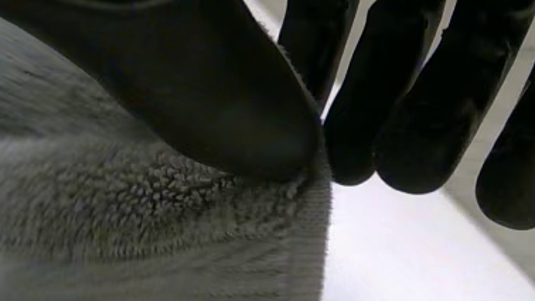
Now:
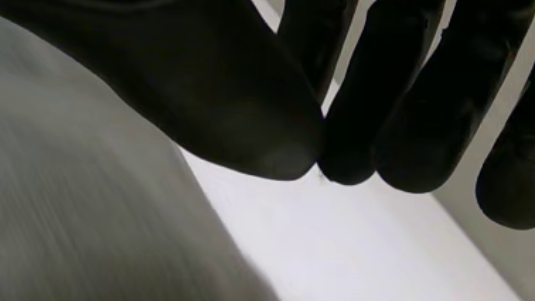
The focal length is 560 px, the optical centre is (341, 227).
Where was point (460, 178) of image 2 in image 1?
hidden
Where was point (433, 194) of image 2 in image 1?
hidden
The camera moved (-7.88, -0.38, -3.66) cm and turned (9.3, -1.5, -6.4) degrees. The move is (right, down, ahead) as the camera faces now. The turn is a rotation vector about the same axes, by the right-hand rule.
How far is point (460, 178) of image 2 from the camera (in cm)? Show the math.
In image 1: hidden, so can't triangulate
Depth ≈ 68.2 cm
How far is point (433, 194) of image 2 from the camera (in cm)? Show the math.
In image 1: hidden, so can't triangulate
Depth ≈ 69.3 cm
